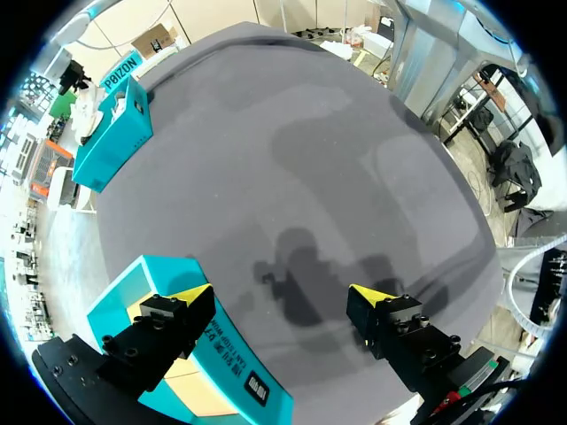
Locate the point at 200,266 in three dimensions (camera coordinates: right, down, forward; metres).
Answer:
(-0.156, 0.095, 0.329)

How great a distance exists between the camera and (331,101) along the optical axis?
38.2 cm

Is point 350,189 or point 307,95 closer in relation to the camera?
point 350,189

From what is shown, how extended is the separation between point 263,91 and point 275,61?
0.172m

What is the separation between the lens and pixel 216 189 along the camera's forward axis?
1.181 feet

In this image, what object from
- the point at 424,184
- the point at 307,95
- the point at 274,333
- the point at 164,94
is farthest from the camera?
the point at 164,94

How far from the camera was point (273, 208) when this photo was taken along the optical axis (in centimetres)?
33.8

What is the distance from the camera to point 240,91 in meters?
0.423

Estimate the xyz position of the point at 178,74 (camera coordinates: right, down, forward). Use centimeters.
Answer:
(-42.1, -57.8, 50.9)

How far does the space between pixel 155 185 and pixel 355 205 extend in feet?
1.499

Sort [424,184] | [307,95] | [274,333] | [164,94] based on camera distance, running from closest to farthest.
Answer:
[274,333]
[424,184]
[307,95]
[164,94]

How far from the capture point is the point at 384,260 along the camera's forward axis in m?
0.295

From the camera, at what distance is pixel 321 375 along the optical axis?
256 mm

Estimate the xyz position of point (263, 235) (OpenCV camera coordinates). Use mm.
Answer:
(-32, 33, 329)

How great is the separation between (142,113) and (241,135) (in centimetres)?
37.9

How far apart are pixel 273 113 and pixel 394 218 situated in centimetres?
34.6

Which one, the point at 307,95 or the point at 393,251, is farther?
the point at 307,95

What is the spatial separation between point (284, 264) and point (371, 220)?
17.4 centimetres

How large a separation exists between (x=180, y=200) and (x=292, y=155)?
258 millimetres

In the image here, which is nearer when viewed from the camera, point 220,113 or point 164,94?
point 220,113

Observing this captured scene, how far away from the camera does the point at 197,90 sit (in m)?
0.454

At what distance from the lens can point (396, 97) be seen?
369mm

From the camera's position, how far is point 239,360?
0.753 feet
